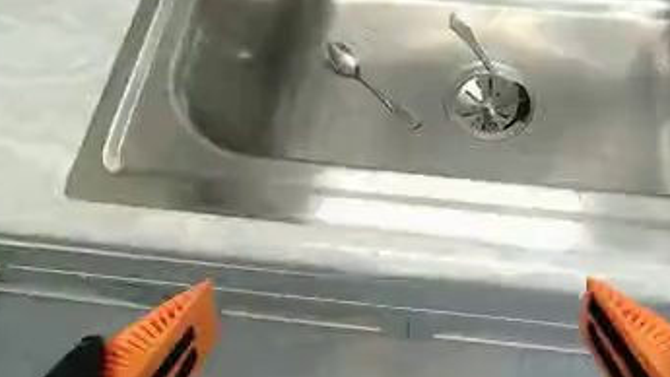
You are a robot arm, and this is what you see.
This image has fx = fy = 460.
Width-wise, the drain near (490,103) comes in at 10.2 cm.
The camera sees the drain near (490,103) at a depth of 57.5 cm.
